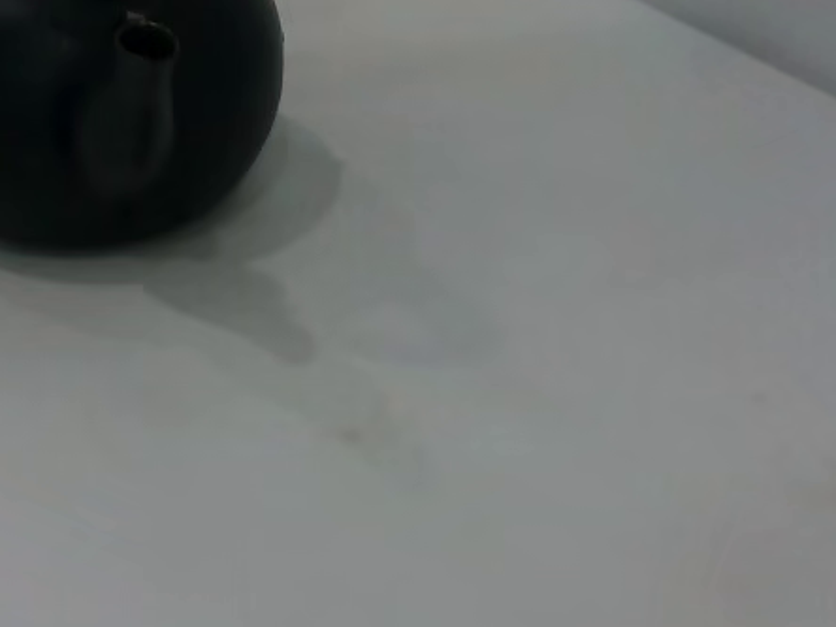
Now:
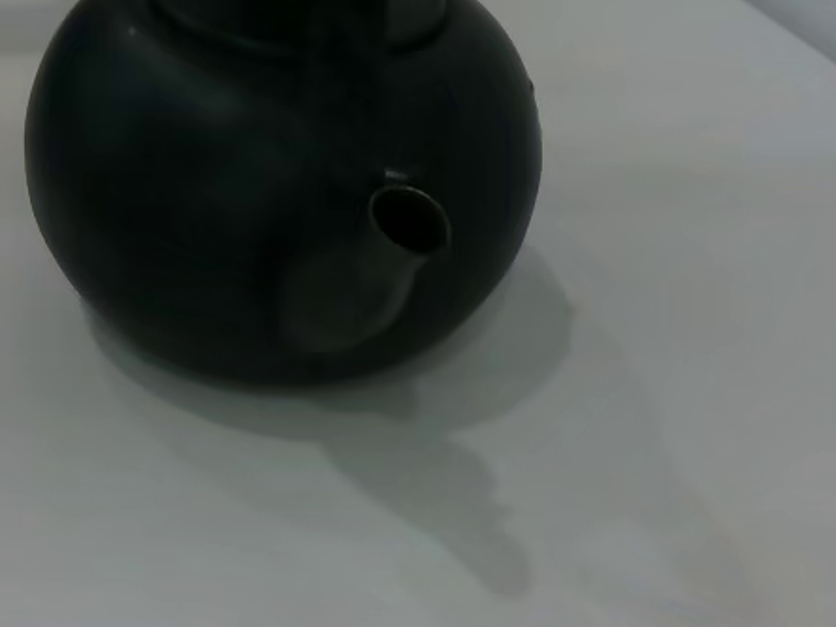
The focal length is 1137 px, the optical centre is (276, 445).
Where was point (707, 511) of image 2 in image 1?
[452, 286]
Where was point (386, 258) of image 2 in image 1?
[138, 77]
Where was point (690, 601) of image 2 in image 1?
[440, 346]
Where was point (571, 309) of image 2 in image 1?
[340, 165]
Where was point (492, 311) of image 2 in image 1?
[275, 174]
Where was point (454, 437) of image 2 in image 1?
[250, 265]
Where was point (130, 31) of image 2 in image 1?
out of view
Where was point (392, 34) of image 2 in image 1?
out of view
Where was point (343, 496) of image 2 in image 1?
[162, 317]
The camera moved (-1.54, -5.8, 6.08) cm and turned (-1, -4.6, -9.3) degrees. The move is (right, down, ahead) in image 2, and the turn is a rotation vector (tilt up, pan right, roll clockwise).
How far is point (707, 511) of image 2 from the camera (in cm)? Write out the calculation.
In image 1: (452, 286)
Lens distortion: small
Without the rotation = (452, 286) rotated by (1, 4.6, 9.3) degrees = (573, 302)
Parallax in y = 302 − 511 = -209 px
Pixels from centre = 302 − 445 = -143 px
Depth = (focal length × move down − pixels from centre × move ahead) / parallax = (1137 × (-5.8) − (-143) × 6.08) / (-209) = (-6594.6 − (-869.44)) / (-209) = -5725.16 / (-209) = 27.4 cm
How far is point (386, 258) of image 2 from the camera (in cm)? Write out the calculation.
In image 1: (138, 77)
Lens distortion: small
Without the rotation = (138, 77) rotated by (1, 4.6, 9.3) degrees = (292, 47)
Parallax in y = 47 − 258 = -211 px
Pixels from centre = 47 − 445 = -398 px
Depth = (focal length × move down − pixels from centre × move ahead) / parallax = (1137 × (-5.8) − (-398) × 6.08) / (-211) = (-6594.6 − (-2419.84)) / (-211) = -4174.76 / (-211) = 19.8 cm
